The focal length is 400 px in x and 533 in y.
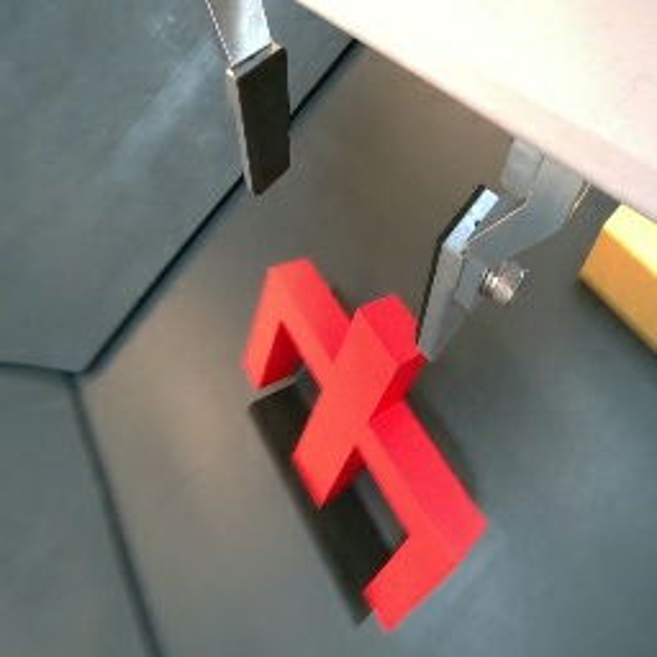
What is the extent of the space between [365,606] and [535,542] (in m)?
0.10

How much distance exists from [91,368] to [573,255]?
15.82 inches

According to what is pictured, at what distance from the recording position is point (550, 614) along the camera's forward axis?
22.1cm

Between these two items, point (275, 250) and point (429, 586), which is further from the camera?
point (275, 250)

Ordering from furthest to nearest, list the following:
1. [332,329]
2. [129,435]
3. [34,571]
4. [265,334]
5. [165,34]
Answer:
1. [129,435]
2. [165,34]
3. [34,571]
4. [265,334]
5. [332,329]

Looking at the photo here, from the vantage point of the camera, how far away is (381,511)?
0.26m

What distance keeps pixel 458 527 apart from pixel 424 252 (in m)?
0.15

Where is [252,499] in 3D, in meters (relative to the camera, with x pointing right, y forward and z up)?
(-0.050, 0.293, -0.094)

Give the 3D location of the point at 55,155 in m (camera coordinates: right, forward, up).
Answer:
(-0.219, 0.326, 0.107)

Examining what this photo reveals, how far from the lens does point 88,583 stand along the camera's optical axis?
0.30m

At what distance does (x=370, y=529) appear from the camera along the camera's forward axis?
0.824 feet

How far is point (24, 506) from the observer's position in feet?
1.01

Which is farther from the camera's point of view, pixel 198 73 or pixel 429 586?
pixel 198 73

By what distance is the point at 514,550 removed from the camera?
23.3 centimetres

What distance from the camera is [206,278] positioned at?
0.35m

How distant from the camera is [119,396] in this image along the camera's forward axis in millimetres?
355

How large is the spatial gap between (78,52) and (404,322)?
0.30 m

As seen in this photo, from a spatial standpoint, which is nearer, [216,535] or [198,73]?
[216,535]

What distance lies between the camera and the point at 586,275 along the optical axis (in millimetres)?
244

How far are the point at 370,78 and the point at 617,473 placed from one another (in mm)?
277

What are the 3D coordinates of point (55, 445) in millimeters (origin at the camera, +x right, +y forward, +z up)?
(-228, 340, -75)

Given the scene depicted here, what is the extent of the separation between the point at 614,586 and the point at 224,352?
0.913 ft

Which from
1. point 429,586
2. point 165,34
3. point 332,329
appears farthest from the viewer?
point 165,34
